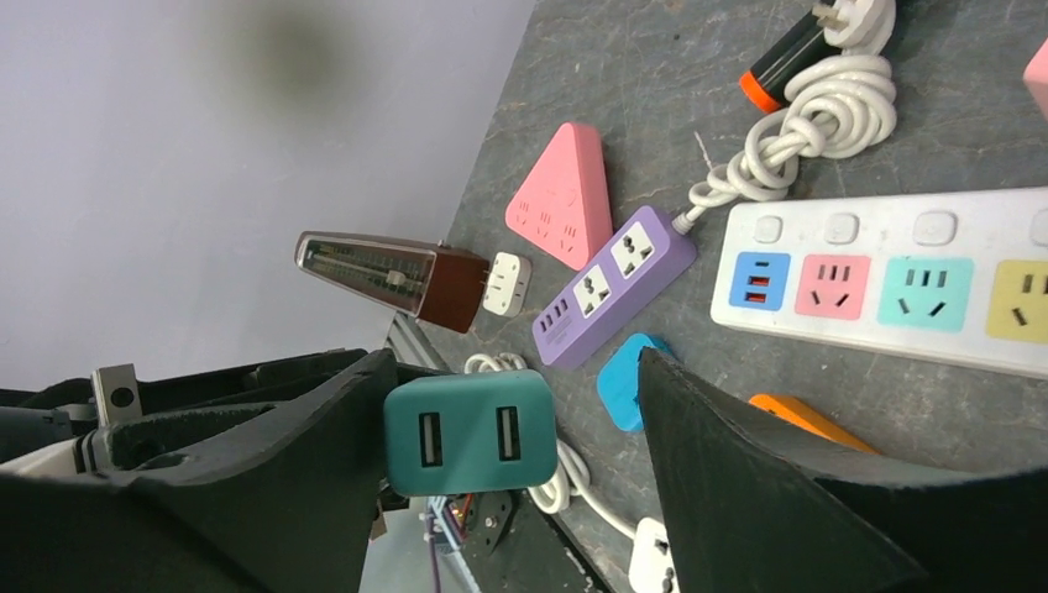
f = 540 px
Query: A laser rangefinder at the camera fires one pulse that strikes both the white power strip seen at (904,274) and the teal plug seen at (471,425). Does the reflection off the white power strip come back earlier?
Result: no
Query: From the camera's view, which side of the white power strip faces away from the teal plug, left or right, so a sideways reach there won't hit the teal plug?
Result: right
Query: If the white power strip rolls and bumps the teal plug, does the teal plug get pushed left or right as the camera sees it?
Result: left
Query: Someone ordered these by distance from the lens, farthest first: the white power strip, then the teal plug. Is that wrong or correct?
Result: correct
